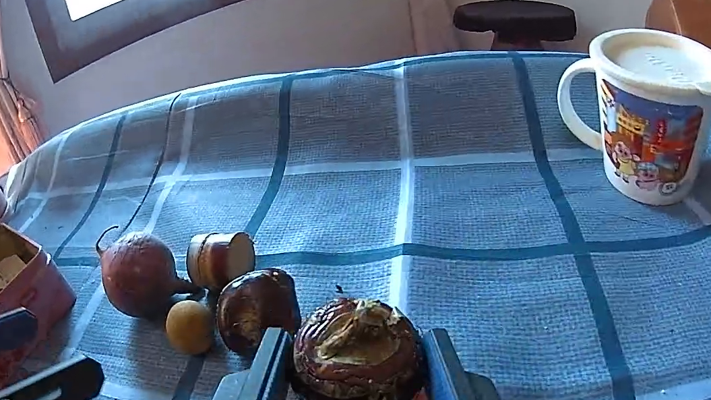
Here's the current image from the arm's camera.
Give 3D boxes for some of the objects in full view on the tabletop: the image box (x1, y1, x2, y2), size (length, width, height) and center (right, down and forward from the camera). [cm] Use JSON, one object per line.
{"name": "small tan ball", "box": [165, 299, 214, 355], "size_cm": [2.5, 2.1, 2.0], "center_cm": [-8.6, 6.7, 19.7]}

